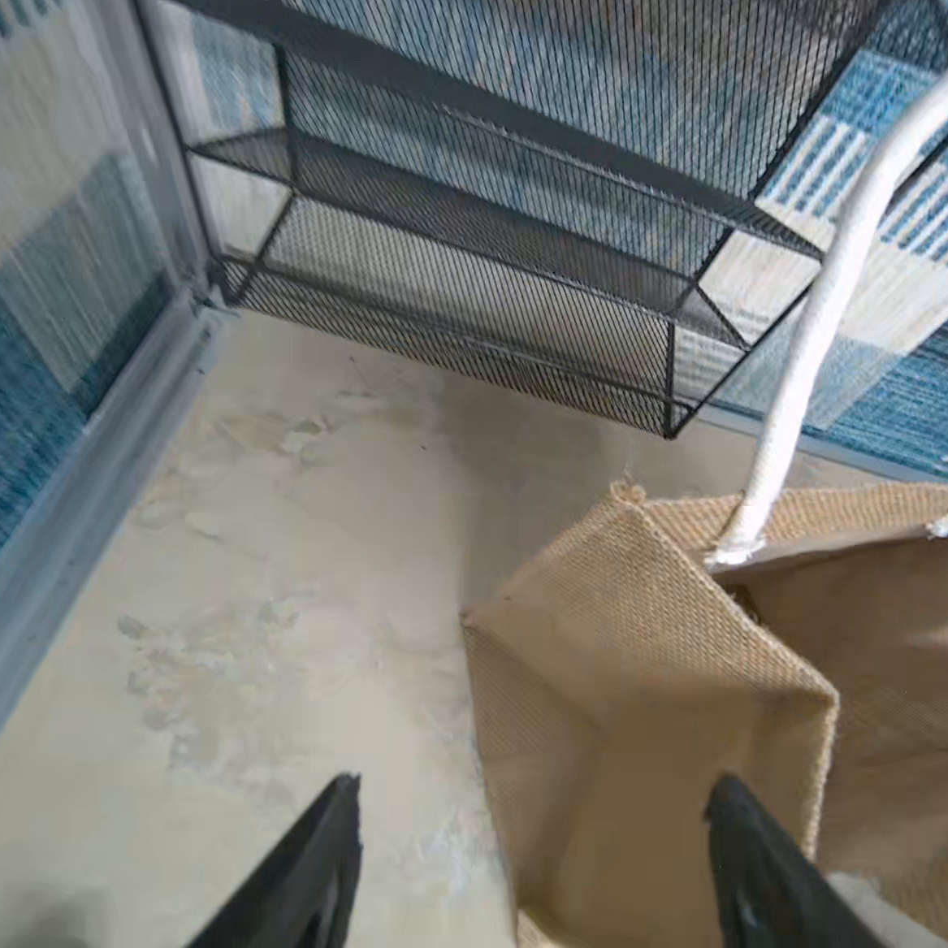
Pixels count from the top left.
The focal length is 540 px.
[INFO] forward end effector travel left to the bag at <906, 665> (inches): 6.0
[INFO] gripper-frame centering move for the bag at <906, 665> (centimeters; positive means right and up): (19.3, -14.3)
